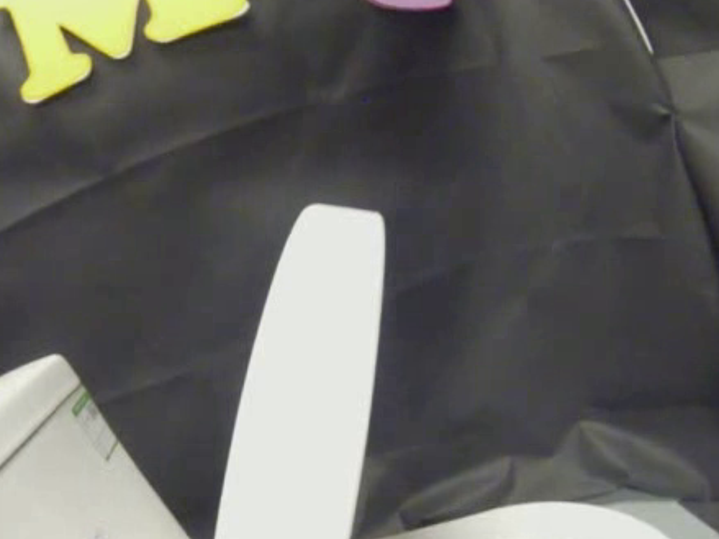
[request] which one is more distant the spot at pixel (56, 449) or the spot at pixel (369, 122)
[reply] The spot at pixel (369, 122), by depth.
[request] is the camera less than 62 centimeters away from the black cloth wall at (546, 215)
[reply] No.
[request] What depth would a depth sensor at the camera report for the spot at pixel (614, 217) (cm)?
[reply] 89.9 centimeters or so.
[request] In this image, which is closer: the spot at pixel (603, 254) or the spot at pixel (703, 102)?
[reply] The spot at pixel (703, 102) is the nearer one.
